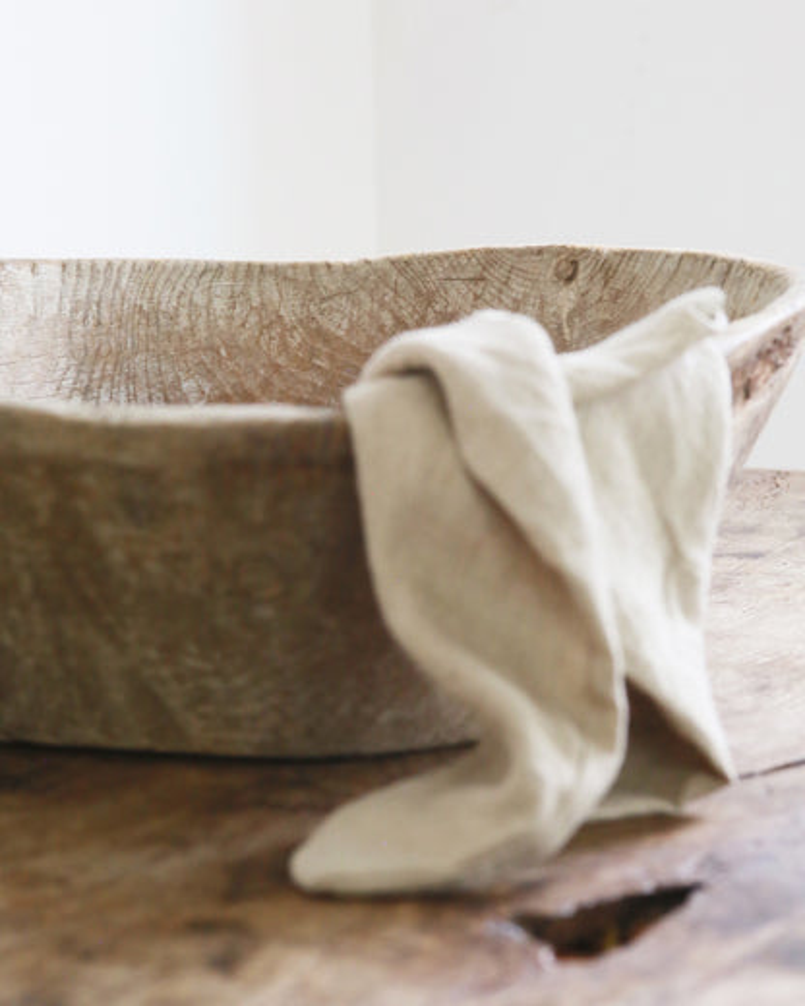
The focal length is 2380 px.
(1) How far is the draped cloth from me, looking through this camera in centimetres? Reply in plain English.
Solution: 105.8 centimeters from the camera.
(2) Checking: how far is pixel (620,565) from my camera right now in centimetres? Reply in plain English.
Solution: Looks like 111.0 centimeters.
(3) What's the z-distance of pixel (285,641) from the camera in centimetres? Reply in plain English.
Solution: Depth: 112.1 centimeters.
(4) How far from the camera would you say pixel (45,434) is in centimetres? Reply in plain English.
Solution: That's 108.1 centimeters.
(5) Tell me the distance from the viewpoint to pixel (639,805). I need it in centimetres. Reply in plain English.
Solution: About 112.9 centimeters from the camera.
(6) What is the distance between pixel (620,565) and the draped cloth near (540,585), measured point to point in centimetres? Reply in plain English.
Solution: Just about 6.6 centimeters.
